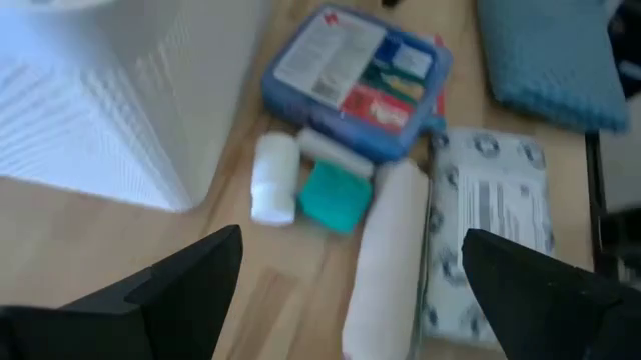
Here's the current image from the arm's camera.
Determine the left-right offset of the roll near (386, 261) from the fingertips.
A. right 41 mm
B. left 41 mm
A

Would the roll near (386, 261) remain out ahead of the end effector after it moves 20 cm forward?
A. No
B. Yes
A

